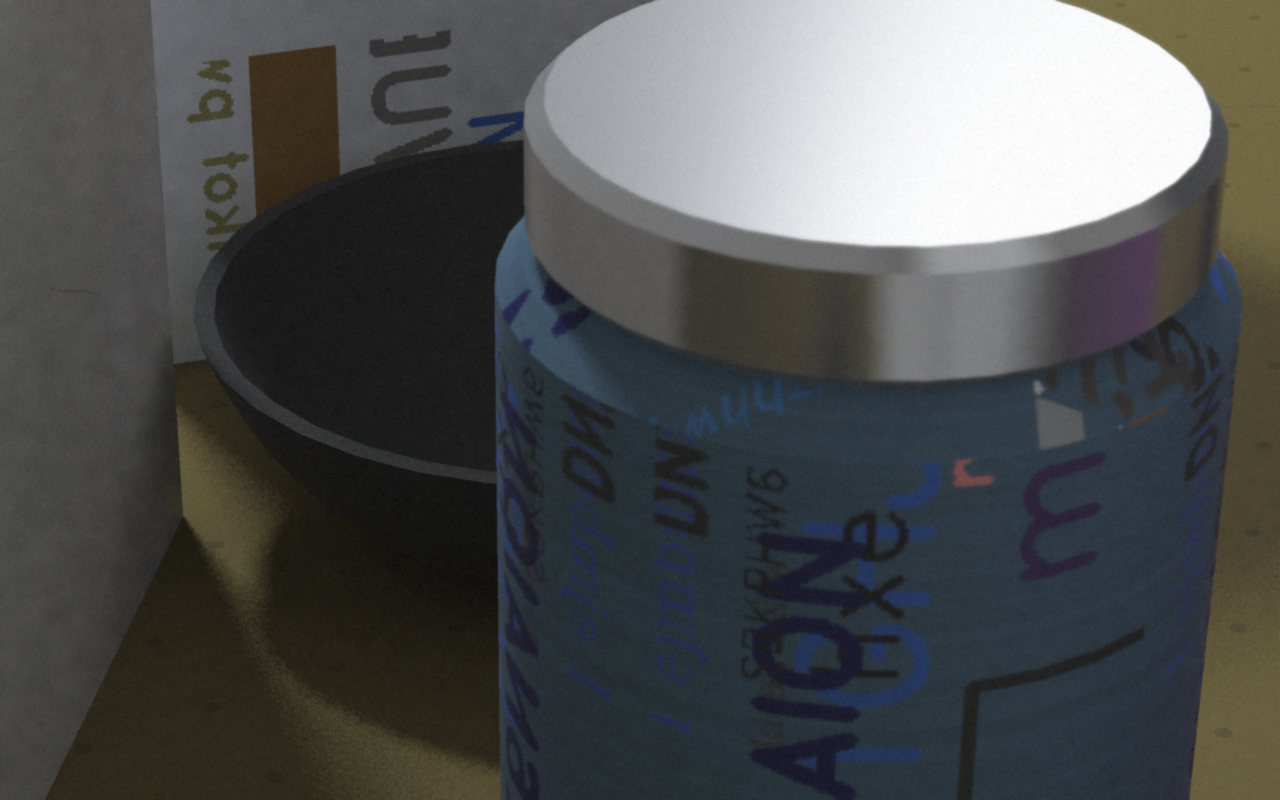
Query: Give the depth of point 352,3 relative to the camera. Measure in cm. Just the number.
Result: 53.4
Query: Does the gap between the lens and the jar at pixel 861,407 exceed 70cm? (yes/no)
Result: No
Query: how far away is point 583,460 from the jar at pixel 861,407
Measure in cm. Just the number.
Result: 3.0
Query: If you stretched a string from point 1054,655 straight to point 920,462, how long would it be? Measure in cm. Just the number.
Result: 2.8
Query: What's the distance from my viewpoint to point 583,460? Measure in cm. Just the number.
Result: 32.9
